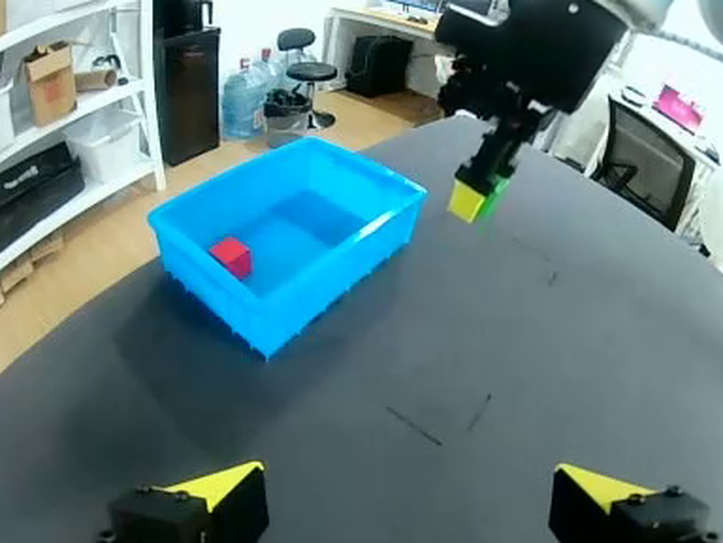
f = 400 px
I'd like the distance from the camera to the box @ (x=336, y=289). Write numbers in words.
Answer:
three hundred fifty-five millimetres
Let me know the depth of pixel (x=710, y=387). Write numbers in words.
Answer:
three hundred forty-five millimetres
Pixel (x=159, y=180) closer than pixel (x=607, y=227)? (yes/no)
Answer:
no
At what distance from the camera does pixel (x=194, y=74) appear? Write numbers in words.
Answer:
one thousand six hundred fifty-two millimetres
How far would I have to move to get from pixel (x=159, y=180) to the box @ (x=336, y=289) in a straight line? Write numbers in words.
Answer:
one thousand six hundred ninety-seven millimetres
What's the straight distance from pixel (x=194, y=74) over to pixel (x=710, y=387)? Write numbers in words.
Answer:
two thousand one hundred thirty-seven millimetres
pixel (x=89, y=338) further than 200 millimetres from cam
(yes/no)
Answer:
yes
